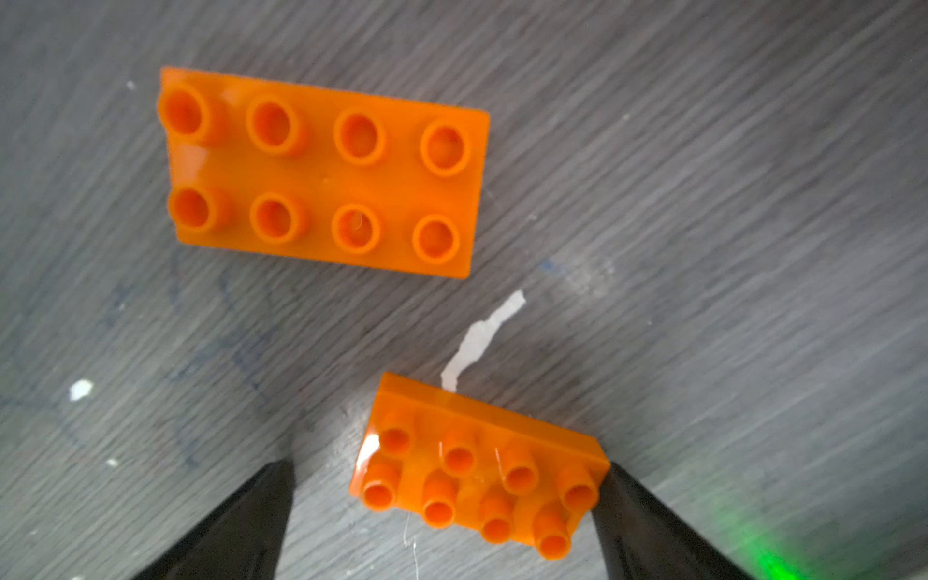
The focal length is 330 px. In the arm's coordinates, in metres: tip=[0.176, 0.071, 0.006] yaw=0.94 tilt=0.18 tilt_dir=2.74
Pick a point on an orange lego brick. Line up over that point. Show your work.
Orange lego brick: at (482, 472)
Going straight down, the gripper lands at: (453, 477)
Gap right in the image ≈ 0.008 m
Gap up in the image ≈ 0.011 m
Image right, in the arm's axes = (cos(yaw), sin(yaw)) = (cos(0.94), sin(0.94)) = (0.590, 0.808)
Image up, in the arm's axes = (-sin(yaw), cos(yaw)) = (-0.808, 0.590)
Move = gap right · image right + gap up · image up = 0.008 · (0.590, 0.808) + 0.011 · (-0.808, 0.590) = (-0.004, 0.013) m
Target = tip + move = (0.176, 0.071) + (-0.004, 0.013) = (0.172, 0.084) m
Length of the move = √((-0.004)² + 0.013²) = 0.014 m
Lined up before the move (within 0.02 m)? 0.014 < 0.02, so yes
